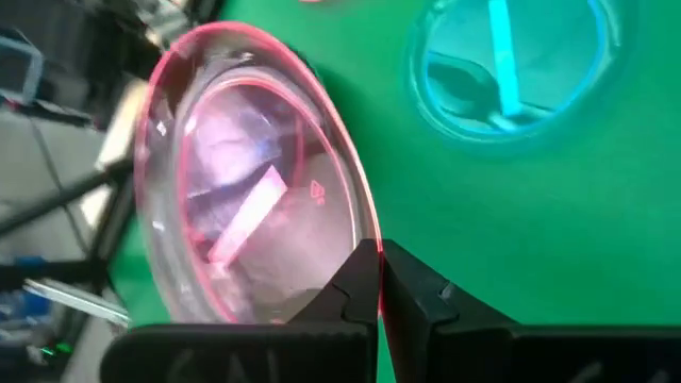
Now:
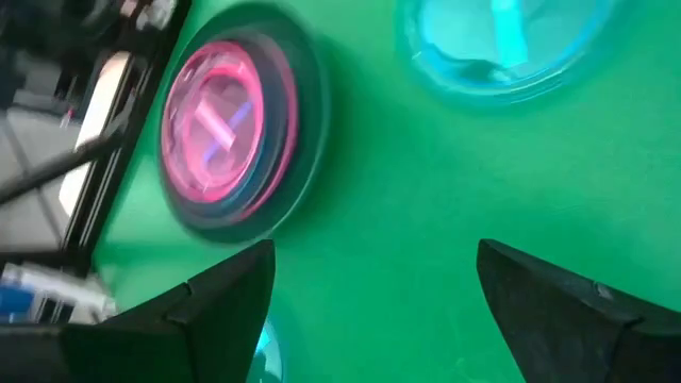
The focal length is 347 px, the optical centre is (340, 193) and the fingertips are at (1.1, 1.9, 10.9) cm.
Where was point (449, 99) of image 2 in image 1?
[452, 143]
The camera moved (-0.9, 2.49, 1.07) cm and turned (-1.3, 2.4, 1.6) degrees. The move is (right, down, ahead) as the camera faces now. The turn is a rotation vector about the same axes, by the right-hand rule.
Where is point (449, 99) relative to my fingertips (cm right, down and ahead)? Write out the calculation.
Match in image 1: (452, 143)
Lens distortion: small
Corrected for the turn = (452, 143) rotated by (1.3, -2.4, -1.6) degrees = (435, 133)
Disparity in y = 133 − 99 = 34 px
Pixels from centre = 133 − 193 = -60 px
Depth = (focal length × move down − pixels from centre × move ahead) / disparity = (347 × 2.49 − (-60) × 1.07) / 34 = (864.03 − (-64.2)) / 34 = 928.23 / 34 = 27.3 cm
Right of the camera = (x − centre x) × depth / focal length = (449 − 340) × 27.3 / 347 = 8.6 cm
Down from the camera = (y − centre y) × depth / focal length = (99 − 193) × 27.3 / 347 = -7.4 cm
From the fingertips = (right, down, depth) − fingertips = (8.6, -7.4, 27.3) − (1.1, 1.9, 10.9) = (7.5, -9.3, 16.4) cm
Between the fingers? no
